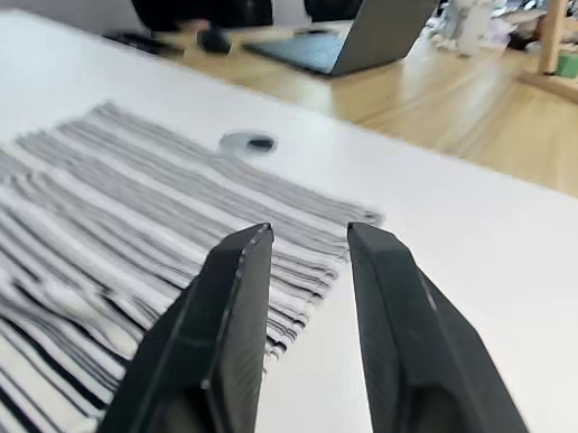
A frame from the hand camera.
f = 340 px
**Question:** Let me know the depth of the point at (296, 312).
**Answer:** About 18.6 cm

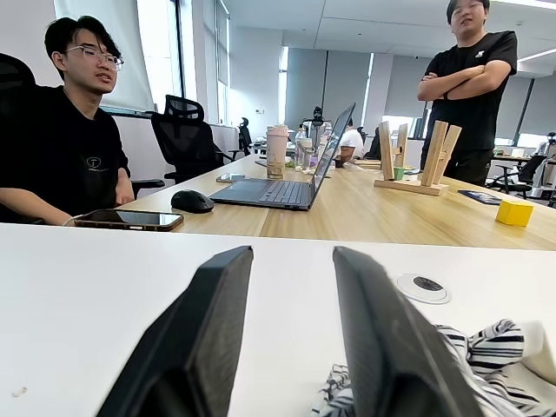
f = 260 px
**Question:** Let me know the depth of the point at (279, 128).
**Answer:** About 85.1 cm

